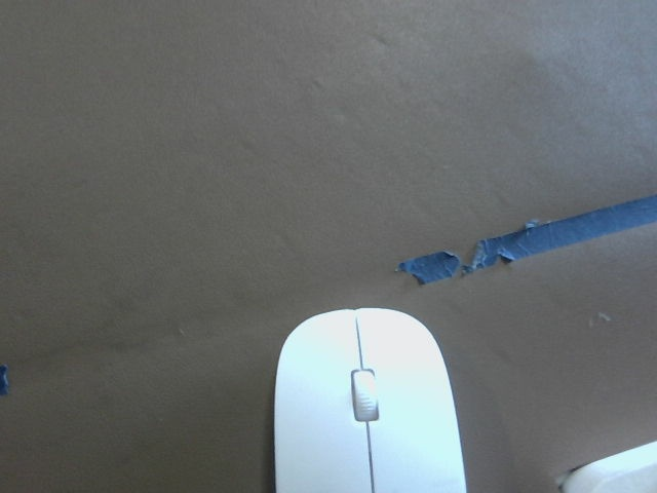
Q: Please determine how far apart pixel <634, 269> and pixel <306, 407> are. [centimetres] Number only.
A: 13.1
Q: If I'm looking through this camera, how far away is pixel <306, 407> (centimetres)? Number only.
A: 14.6
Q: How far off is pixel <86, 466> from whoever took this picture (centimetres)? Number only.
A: 16.2
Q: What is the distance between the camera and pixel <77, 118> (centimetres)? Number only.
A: 17.8
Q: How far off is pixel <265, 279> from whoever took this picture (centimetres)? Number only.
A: 17.2
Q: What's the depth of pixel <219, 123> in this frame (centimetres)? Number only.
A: 18.0
